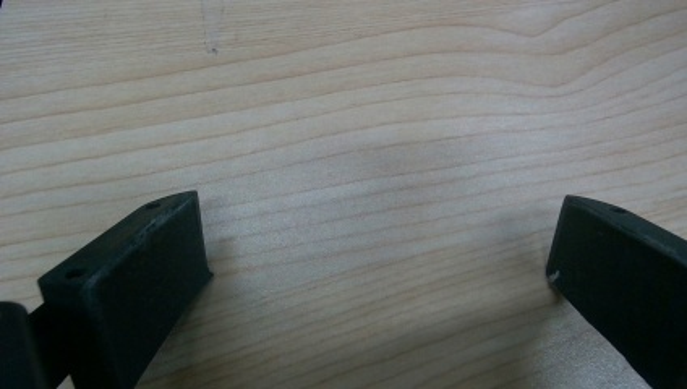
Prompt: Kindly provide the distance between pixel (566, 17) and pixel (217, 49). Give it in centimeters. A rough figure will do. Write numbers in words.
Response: Fourteen centimetres.

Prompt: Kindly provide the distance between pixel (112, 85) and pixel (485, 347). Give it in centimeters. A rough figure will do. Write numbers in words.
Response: Fourteen centimetres.

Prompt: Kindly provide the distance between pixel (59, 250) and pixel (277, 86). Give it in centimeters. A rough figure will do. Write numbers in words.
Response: Eight centimetres.

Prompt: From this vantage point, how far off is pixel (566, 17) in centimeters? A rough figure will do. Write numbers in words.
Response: Fourteen centimetres.

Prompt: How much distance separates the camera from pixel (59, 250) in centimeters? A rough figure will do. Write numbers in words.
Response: Ten centimetres.

